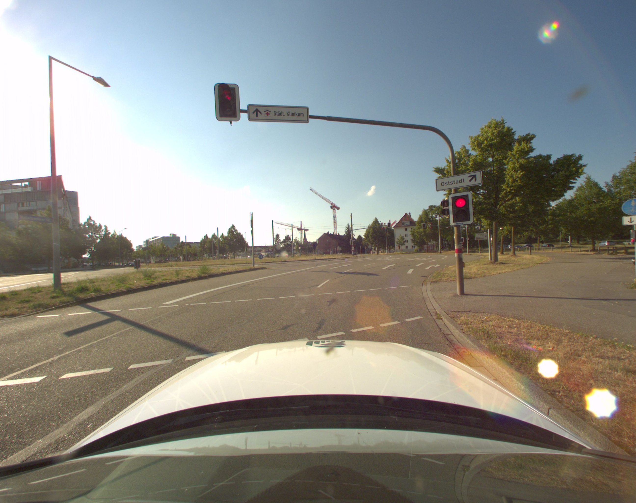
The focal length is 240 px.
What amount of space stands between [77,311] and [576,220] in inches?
1670

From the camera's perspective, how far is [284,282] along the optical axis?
1189 centimetres

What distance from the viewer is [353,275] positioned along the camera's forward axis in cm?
1467

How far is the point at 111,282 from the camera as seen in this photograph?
11.7 metres

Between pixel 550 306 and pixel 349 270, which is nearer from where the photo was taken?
pixel 550 306

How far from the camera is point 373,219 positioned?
79.2 metres

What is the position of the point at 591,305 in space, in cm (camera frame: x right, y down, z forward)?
(607, 123, 537)

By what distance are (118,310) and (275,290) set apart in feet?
15.6

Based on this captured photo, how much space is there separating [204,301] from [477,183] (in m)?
9.07

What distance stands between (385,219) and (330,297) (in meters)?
42.1

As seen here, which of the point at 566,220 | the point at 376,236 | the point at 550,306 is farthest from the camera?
the point at 376,236

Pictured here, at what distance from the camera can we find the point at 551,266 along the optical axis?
13435 millimetres

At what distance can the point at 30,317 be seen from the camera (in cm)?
625

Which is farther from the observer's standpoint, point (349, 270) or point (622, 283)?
point (349, 270)

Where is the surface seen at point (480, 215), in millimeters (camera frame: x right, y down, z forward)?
(10636, -2322, 16028)

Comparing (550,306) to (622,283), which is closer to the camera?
(550,306)

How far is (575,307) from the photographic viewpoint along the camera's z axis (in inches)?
205

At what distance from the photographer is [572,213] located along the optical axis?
2984 cm

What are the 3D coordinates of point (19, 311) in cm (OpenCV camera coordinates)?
(-834, 166, 654)

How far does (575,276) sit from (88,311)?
1691cm

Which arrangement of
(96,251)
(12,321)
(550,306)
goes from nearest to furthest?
(550,306) < (12,321) < (96,251)

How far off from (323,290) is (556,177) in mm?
14133

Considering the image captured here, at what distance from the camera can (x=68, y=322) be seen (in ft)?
18.1
